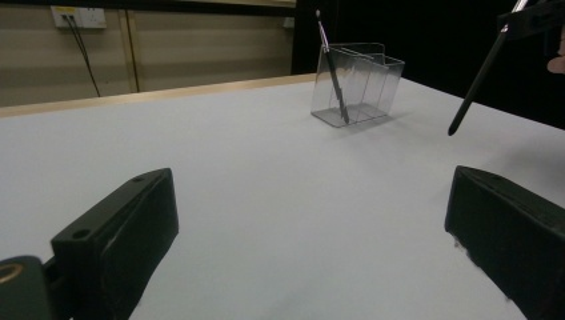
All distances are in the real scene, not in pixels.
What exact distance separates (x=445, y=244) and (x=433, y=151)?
0.583 ft

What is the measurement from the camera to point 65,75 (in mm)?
1180

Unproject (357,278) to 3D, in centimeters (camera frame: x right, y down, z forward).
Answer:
(5.1, 8.0, 19.7)

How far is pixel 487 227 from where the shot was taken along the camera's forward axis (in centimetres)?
7.6

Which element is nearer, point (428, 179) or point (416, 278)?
point (416, 278)

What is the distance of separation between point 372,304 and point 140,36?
4.813 ft

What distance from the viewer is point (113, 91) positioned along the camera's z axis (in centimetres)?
133.3

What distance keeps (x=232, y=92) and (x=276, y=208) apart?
287mm

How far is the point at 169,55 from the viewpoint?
1415mm

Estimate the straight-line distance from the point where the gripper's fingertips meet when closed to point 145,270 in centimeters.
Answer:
6.4

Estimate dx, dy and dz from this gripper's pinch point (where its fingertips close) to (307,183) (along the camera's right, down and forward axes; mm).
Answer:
(14, 15, 171)

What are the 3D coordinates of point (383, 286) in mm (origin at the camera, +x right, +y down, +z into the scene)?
(68, 85, 194)

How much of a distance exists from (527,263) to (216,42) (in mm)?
1652

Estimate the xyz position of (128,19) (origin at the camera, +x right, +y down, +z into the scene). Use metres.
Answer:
(-0.663, -0.608, 1.233)

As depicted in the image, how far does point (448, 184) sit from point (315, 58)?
1.206m

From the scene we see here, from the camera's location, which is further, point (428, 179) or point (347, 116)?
point (347, 116)

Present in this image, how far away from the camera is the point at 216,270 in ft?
0.623

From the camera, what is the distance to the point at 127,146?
304 millimetres

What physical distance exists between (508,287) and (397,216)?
0.635 feet

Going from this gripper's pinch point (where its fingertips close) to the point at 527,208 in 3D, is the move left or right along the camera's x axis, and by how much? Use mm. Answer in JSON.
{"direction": "right", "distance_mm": 47}

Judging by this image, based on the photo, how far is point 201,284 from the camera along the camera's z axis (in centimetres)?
18.0

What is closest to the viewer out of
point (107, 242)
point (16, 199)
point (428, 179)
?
point (107, 242)

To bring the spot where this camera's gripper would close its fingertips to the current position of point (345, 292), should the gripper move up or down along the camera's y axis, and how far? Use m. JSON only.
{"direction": "down", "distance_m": 0.078}

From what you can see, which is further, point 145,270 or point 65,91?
point 65,91

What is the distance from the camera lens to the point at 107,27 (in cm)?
119.9

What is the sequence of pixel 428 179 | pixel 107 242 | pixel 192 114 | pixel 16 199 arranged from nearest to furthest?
pixel 107 242, pixel 16 199, pixel 428 179, pixel 192 114

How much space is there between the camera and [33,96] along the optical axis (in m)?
1.145
